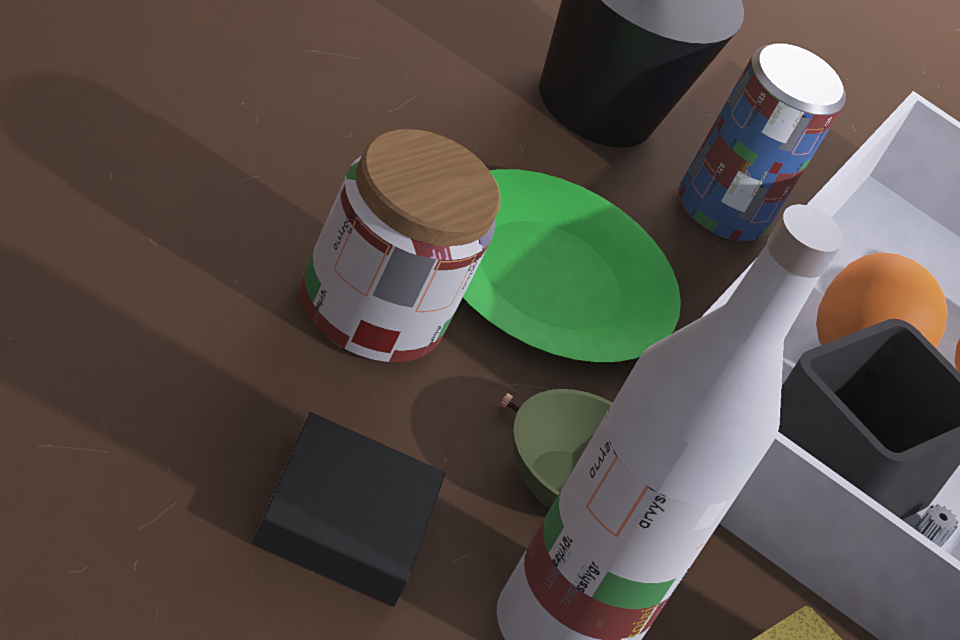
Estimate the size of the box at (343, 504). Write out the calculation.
True size: about 8.0 cm
Endpoints: (281, 477), (421, 539)
Apparent size = sqrt((421 - 281)^2 + (539 - 477)^2) = 153 px
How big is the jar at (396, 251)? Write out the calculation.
True size: about 13.3 cm
Endpoints: (347, 350), (452, 140)
Apparent size = sqrt((452 - 347)^2 + (350 - 140)^2) = 235 px
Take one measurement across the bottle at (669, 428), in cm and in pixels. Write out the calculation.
True size: about 7.4 cm
Endpoints: (616, 397), (749, 476)
Apparent size = sqrt((749 - 616)^2 + (476 - 397)^2) = 155 px
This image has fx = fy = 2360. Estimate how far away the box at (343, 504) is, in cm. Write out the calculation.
Depth = focal length * true size / apparent size = 2360 * 8.0 / 153 = 123.4 cm
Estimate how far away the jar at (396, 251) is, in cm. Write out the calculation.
Depth = focal length * true size / apparent size = 2360 * 13.3 / 235 = 133.6 cm
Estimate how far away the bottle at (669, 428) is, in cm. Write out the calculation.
Depth = focal length * true size / apparent size = 2360 * 7.4 / 155 = 112.7 cm
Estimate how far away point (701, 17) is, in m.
1.526
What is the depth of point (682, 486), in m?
1.126
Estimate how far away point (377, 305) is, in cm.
131.3
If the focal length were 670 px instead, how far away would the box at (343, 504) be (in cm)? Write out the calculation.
Depth = focal length * true size / apparent size = 670 * 8.0 / 153 = 35.0 cm
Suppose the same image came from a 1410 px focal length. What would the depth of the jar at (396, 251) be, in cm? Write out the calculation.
Depth = focal length * true size / apparent size = 1410 * 13.3 / 235 = 79.8 cm
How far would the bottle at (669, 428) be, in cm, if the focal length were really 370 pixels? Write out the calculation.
Depth = focal length * true size / apparent size = 370 * 7.4 / 155 = 17.7 cm
